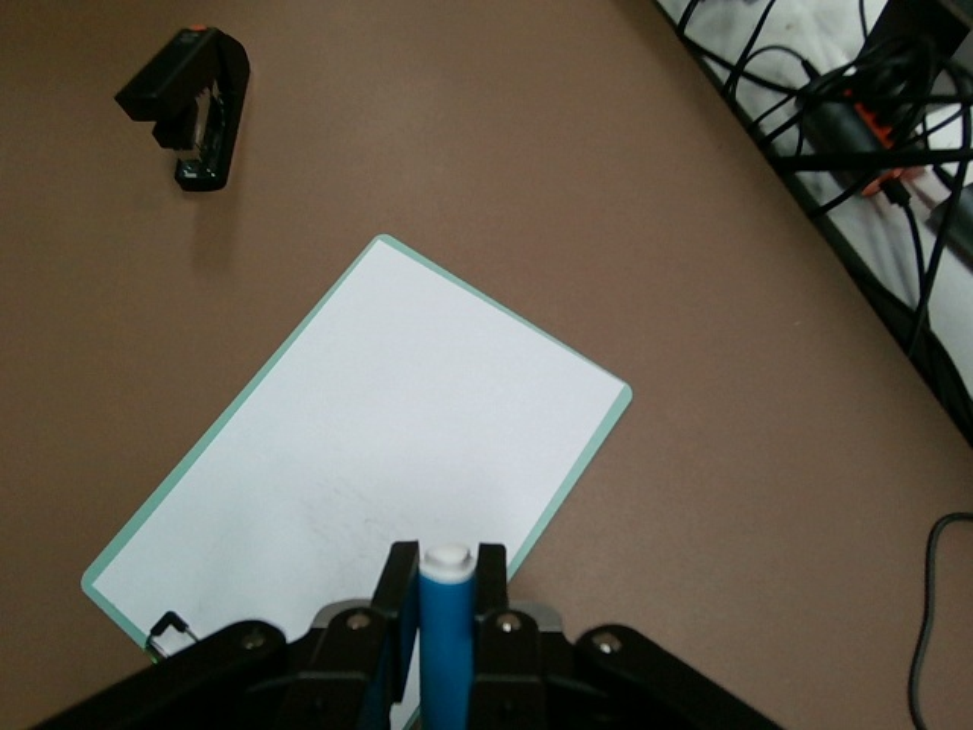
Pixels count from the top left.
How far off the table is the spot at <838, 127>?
roughly 2.2 centimeters

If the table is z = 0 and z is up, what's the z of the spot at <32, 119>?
roughly 0.0 centimeters

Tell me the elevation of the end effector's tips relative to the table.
roughly 20.4 centimeters

